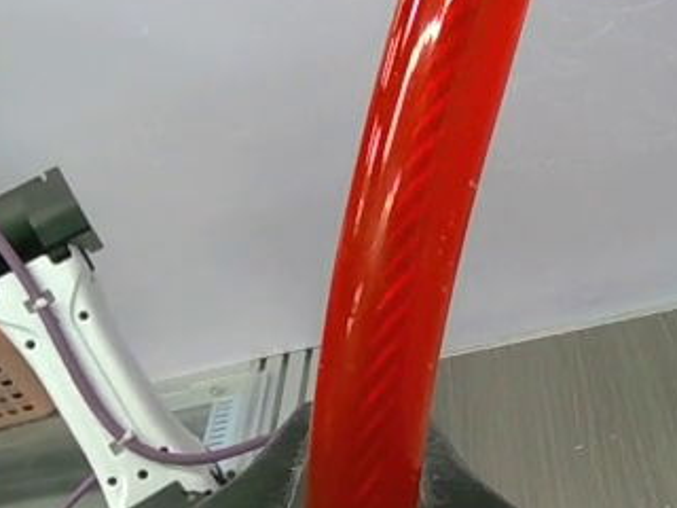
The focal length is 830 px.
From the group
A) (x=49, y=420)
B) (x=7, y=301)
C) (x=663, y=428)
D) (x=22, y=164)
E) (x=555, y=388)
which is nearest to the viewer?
(x=7, y=301)

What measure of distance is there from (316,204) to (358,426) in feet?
2.647

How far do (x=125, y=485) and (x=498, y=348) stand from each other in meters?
0.505

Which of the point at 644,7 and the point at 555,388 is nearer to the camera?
the point at 644,7

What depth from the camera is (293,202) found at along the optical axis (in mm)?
890

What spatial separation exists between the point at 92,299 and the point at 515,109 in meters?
0.470

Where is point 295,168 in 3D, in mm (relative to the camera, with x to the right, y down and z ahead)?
(-43, -86, 867)

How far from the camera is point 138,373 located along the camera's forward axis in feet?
1.706

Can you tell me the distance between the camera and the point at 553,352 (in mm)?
851

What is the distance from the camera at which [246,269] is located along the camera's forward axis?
0.944 m

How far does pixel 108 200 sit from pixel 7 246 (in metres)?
0.431

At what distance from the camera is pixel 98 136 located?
34.11 inches

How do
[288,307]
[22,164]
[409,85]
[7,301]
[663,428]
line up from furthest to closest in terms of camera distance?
[288,307], [22,164], [663,428], [7,301], [409,85]

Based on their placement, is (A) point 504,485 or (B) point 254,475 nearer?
(B) point 254,475

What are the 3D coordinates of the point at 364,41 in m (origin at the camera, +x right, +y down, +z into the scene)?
(0.026, -0.196, 0.787)

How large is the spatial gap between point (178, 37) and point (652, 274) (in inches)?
21.55

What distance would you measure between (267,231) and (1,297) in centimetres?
45.0

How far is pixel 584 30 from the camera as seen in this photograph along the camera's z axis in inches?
29.79

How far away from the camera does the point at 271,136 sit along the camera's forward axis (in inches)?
33.41

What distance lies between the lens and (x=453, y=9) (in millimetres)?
83

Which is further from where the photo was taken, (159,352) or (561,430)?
(159,352)

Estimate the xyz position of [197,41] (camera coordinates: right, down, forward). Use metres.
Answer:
(-0.131, -0.198, 0.802)

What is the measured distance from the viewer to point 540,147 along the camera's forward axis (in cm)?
82.3
